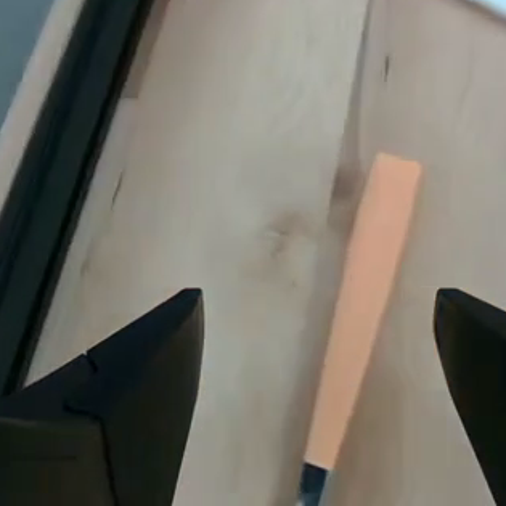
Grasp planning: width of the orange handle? 1.5 centimetres
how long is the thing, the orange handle 11.1 centimetres
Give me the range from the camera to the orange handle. 18.0 centimetres
